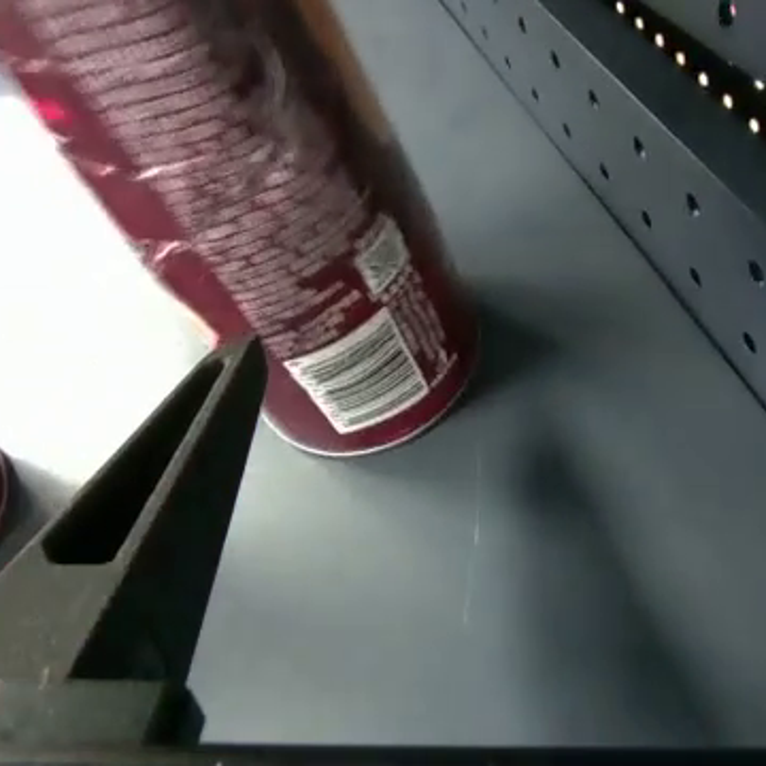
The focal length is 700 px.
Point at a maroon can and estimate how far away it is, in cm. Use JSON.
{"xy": [205, 98], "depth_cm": 10.8}
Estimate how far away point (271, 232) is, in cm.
12.9
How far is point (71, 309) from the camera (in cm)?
24.2
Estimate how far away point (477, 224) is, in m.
0.225
